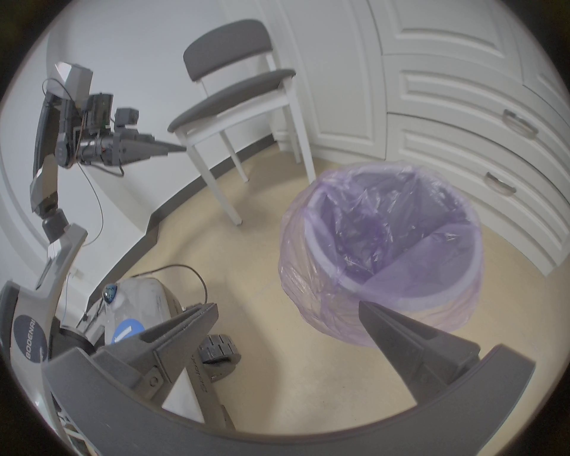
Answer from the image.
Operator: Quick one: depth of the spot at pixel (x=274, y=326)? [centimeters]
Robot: Somewhere near 33.5 cm.
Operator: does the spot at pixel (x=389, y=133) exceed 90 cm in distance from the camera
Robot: No.
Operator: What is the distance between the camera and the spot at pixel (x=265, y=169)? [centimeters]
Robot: Close to 92.7 cm.
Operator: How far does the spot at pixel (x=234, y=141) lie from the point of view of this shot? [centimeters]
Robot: The camera is 106.0 cm from the spot at pixel (x=234, y=141).
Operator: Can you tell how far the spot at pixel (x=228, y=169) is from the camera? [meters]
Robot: 1.134 m from the camera.
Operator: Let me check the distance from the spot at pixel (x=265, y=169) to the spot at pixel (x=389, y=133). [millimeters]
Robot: The distance is about 703 mm.
